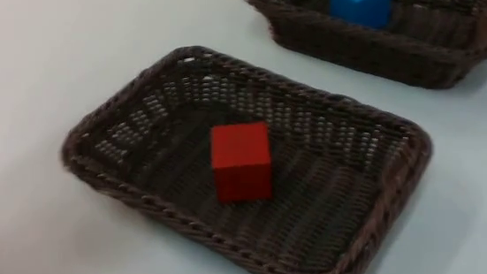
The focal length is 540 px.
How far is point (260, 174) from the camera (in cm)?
46.6
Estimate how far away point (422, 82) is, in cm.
59.4
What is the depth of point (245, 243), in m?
0.464
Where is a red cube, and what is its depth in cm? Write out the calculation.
Position in the image: (240, 145)
Opposite edges: (237, 125), (245, 199)
Size in the image = √((245 - 237)² + (199 - 125)²) = 74 px
Real size ≈ 6.8 cm
Distance = focal length × real size / size in the image = 540 × 6.8 / 74 = 49.6 cm
